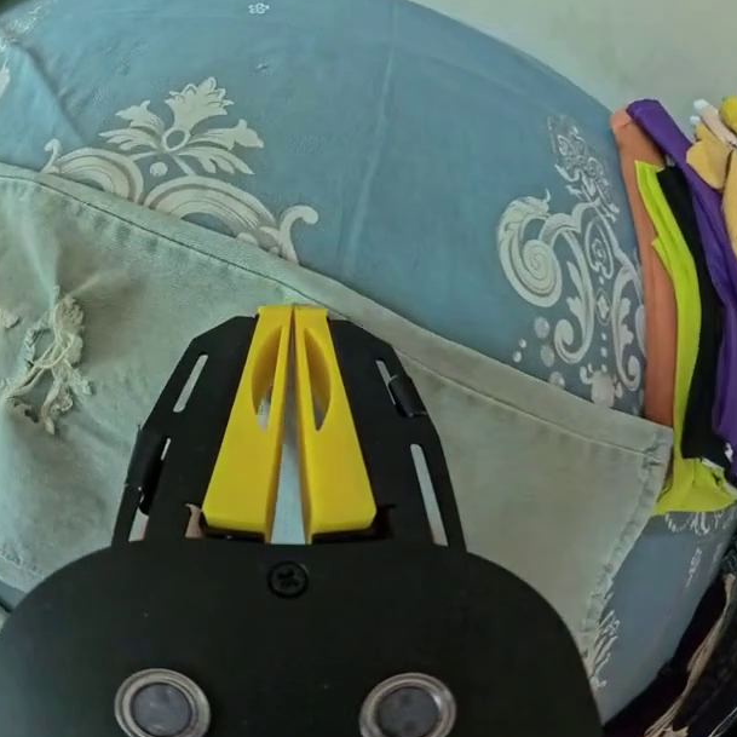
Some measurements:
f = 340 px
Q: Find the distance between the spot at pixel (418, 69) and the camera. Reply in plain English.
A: Measured from the camera, the spot at pixel (418, 69) is 256 millimeters away.
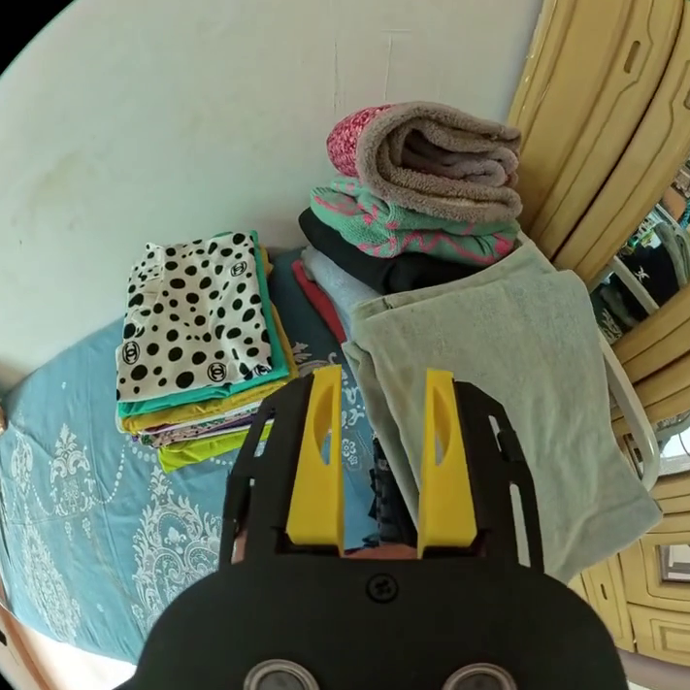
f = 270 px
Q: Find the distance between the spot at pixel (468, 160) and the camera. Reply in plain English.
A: Measured from the camera, the spot at pixel (468, 160) is 339 millimeters away.
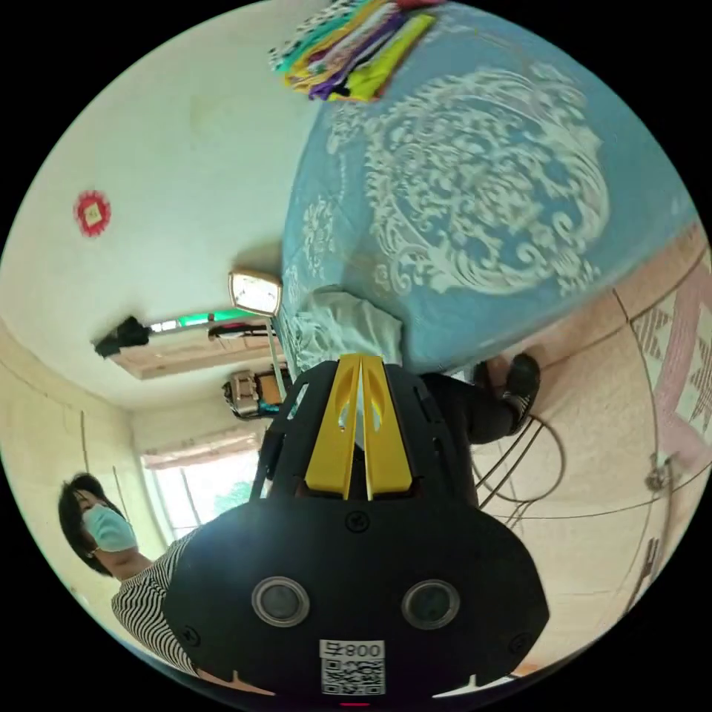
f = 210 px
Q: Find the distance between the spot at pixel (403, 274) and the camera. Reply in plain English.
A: Measured from the camera, the spot at pixel (403, 274) is 281 millimeters away.
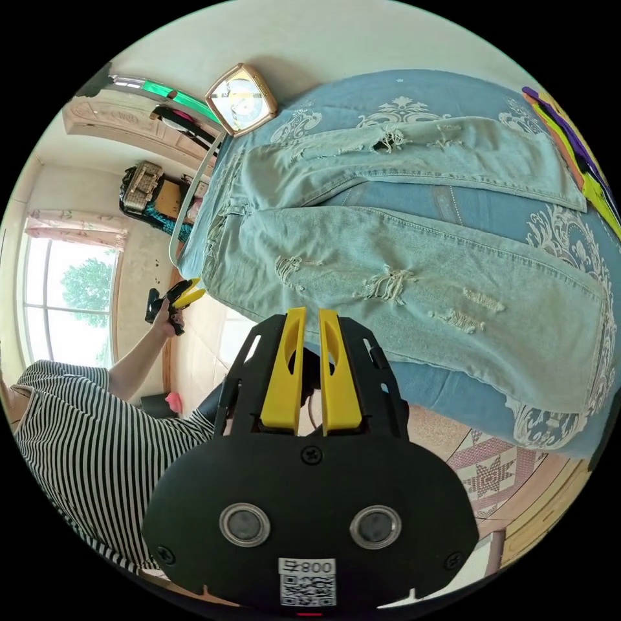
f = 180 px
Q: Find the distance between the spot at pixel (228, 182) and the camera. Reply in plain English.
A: Measured from the camera, the spot at pixel (228, 182) is 645 millimeters away.
